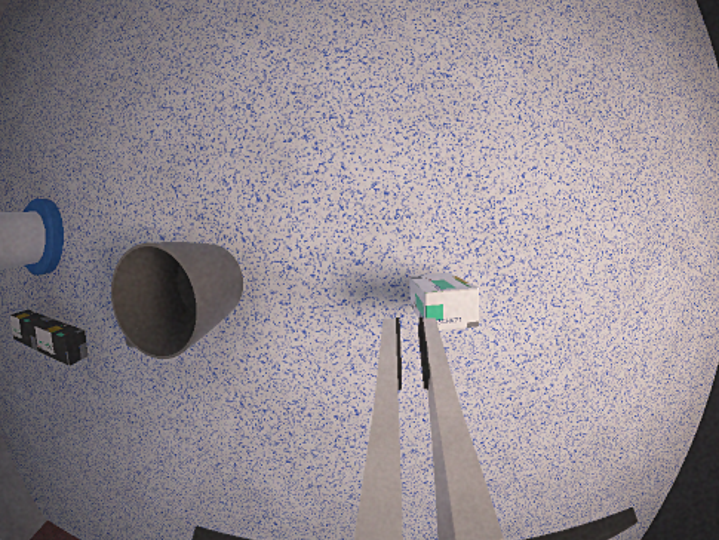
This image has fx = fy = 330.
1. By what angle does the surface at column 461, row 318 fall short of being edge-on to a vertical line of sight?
90 deg
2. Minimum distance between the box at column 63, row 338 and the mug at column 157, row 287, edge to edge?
13 cm
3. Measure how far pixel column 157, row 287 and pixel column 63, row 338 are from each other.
16 cm
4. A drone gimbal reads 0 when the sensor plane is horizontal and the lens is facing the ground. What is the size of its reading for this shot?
7 deg
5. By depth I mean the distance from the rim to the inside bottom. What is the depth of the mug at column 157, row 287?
8 cm
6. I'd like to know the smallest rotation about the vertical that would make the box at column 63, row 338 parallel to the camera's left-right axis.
7 deg
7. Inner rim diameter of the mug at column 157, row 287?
7 cm
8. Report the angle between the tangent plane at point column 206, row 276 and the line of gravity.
2 deg
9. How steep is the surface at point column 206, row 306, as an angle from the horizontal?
89 deg
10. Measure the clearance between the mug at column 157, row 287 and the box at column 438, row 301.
14 cm
